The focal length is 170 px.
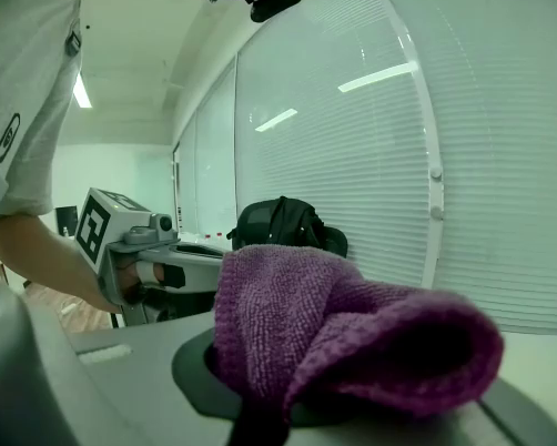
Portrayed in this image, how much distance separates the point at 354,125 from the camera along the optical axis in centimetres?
51.5

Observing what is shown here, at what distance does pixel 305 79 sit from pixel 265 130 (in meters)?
0.35

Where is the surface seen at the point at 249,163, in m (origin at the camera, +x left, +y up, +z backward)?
(0.189, 0.378, -1.025)

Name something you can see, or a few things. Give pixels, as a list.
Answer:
- cloth (344, 327)

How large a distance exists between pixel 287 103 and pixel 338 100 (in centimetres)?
29.4

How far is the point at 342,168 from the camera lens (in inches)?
22.87

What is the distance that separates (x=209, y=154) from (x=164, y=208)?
8.761 feet

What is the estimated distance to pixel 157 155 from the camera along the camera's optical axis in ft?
10.46

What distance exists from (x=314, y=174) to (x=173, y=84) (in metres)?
3.25

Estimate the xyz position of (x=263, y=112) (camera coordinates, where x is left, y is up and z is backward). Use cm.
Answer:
(9.2, 64.4, -86.8)

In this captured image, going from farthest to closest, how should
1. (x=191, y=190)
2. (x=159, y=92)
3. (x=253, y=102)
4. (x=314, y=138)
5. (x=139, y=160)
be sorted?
(x=139, y=160), (x=159, y=92), (x=191, y=190), (x=253, y=102), (x=314, y=138)

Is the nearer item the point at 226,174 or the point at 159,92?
the point at 226,174

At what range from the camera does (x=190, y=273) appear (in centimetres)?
12.4

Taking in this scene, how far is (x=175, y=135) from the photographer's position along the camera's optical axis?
2.98m

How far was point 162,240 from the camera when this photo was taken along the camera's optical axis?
0.472ft

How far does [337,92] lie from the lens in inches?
20.88

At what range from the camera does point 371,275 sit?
546 mm

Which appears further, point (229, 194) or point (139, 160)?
point (139, 160)
